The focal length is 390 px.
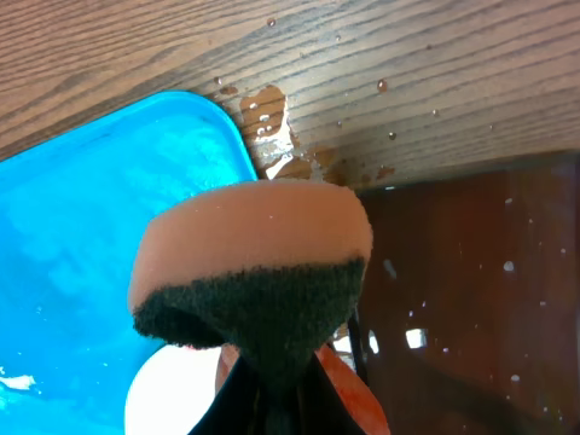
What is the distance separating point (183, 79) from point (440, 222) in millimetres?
206

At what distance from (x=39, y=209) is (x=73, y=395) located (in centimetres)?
16.8

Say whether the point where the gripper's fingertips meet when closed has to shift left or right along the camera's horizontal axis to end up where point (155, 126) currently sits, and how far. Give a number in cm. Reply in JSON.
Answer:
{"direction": "left", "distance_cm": 9.3}

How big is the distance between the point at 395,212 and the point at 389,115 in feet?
0.221

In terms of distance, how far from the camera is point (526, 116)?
0.846ft

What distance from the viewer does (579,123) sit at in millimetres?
256

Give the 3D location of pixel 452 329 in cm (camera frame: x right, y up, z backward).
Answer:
(12.4, -8.5, -30.2)

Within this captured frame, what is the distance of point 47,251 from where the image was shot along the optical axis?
12.21 inches

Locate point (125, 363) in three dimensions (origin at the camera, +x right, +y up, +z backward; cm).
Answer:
(-13.9, -12.3, -32.5)

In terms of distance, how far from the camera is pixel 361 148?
0.891 feet

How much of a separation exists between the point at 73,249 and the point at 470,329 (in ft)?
1.037

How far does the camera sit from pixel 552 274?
28.4 centimetres

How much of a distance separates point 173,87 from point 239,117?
0.168 ft

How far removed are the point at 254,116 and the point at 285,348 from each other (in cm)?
22.3

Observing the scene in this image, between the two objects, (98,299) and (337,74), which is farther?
(98,299)

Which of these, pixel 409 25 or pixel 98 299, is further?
pixel 98 299

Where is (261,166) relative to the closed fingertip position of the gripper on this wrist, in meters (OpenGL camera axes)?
(-0.017, 0.071, -0.185)

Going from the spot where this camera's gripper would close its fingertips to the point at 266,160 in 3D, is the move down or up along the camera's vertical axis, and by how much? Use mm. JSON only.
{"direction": "up", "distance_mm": 75}

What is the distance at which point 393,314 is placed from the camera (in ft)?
0.996

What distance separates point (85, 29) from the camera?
267 millimetres

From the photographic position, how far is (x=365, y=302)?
30.3cm

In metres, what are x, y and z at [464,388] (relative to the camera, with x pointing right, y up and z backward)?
(0.139, -0.136, -0.316)

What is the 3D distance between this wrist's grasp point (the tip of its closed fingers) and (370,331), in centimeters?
23.1

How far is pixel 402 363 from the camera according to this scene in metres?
0.314
